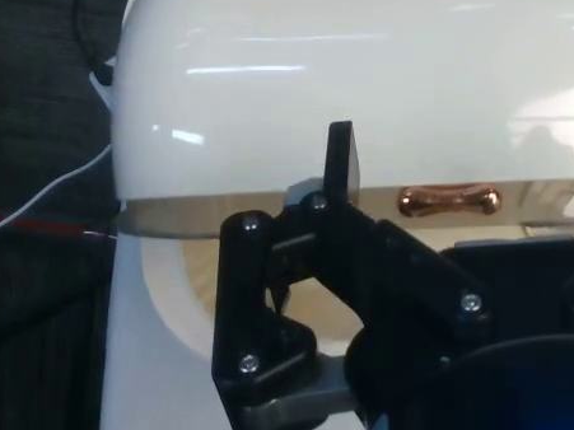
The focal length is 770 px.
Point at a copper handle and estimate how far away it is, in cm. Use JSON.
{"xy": [447, 200], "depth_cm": 31.8}
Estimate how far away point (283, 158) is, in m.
0.325
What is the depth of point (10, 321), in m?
0.947
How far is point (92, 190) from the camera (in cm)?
143.3
